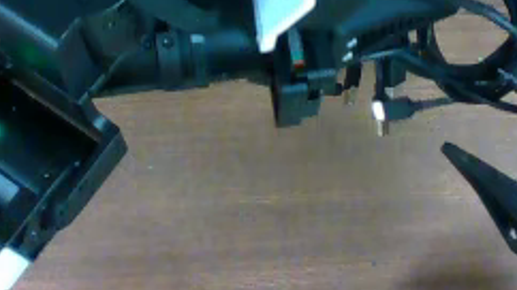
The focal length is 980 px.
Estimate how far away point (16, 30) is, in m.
0.39
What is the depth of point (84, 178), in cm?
45.1
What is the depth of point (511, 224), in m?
0.56
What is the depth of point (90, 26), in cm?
40.2
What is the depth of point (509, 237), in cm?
56.6
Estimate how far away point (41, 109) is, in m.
0.47
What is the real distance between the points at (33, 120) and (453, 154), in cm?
24.4
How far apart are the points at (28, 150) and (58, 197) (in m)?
0.03
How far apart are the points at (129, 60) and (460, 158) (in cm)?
20.6
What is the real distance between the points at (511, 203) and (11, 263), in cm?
26.5
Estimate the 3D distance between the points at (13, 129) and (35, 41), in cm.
7.4
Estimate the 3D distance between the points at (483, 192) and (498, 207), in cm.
1.2
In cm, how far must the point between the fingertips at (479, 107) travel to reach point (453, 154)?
3.3
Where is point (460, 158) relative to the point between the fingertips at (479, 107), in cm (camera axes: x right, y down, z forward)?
-1.4, 2.8, -1.4
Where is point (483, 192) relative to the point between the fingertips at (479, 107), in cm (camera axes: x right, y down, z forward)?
0.1, 4.9, -0.5
